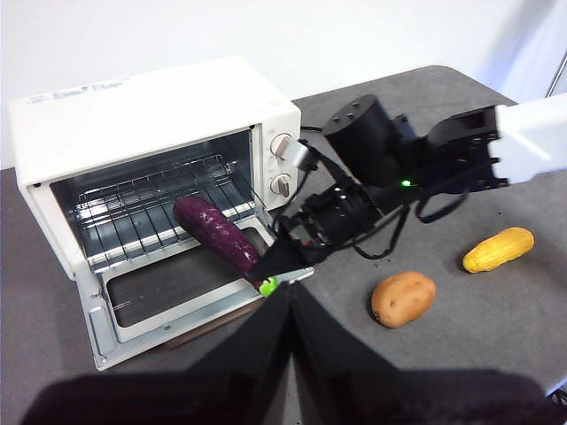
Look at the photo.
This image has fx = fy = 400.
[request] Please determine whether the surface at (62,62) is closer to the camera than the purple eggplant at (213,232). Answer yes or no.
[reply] No.
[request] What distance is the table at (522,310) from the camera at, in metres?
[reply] About 0.578 m.
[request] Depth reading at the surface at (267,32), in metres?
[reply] About 0.874 m.
